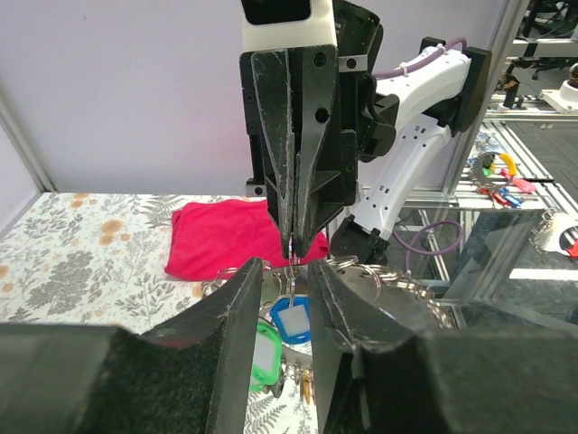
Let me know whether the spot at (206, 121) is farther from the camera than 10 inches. yep
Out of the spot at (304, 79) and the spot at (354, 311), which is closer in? spot at (354, 311)
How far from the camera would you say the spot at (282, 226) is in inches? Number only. 6.8
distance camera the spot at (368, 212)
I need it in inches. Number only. 21.5
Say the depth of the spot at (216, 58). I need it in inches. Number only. 27.4
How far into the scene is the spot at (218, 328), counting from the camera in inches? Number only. 2.9
